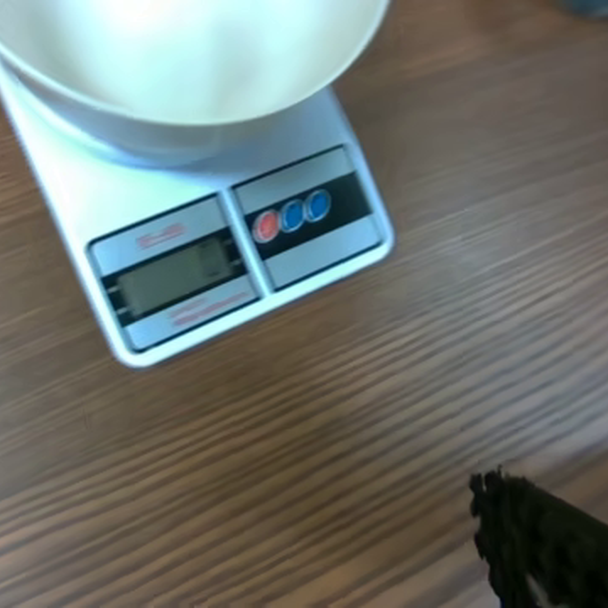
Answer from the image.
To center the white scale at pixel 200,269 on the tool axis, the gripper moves 16 mm to the left and 26 mm down.
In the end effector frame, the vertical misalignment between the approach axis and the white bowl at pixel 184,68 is 59 mm up.
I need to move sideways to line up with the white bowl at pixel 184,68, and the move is 23 mm to the left.
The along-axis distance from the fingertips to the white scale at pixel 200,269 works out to 168 mm.
